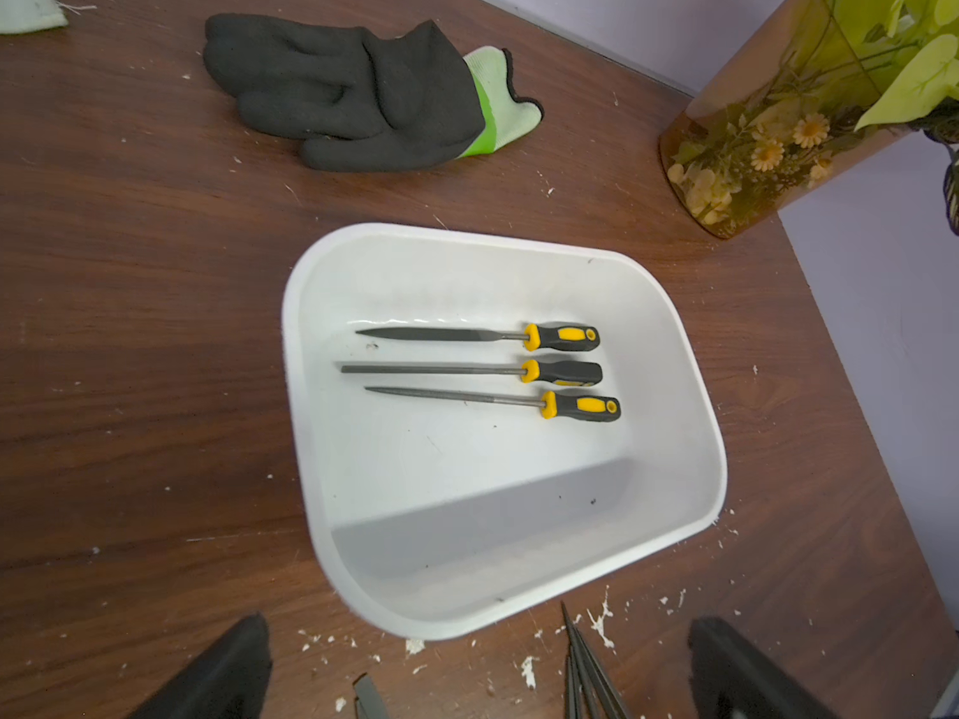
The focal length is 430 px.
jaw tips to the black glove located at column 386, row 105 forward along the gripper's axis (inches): 10.5
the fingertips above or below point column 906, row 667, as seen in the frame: above
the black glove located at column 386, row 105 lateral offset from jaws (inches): left by 2.3
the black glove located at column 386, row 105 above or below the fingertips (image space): above
